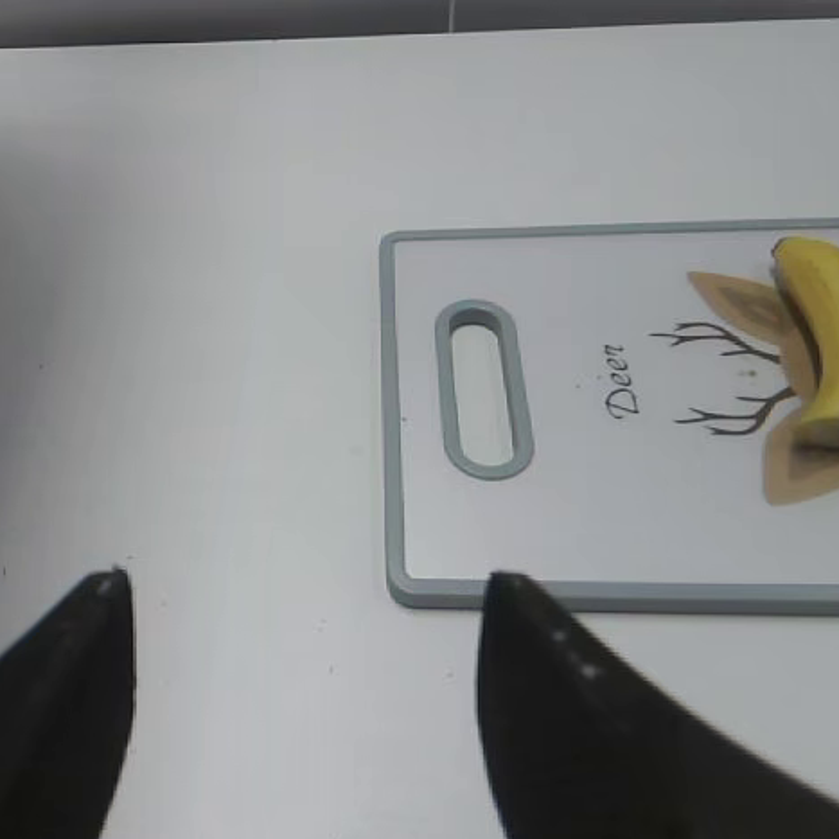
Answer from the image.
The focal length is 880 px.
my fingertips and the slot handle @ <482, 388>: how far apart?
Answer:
31.4 cm
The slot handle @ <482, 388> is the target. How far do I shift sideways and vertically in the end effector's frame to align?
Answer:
8.7 cm right, then 6.7 cm down
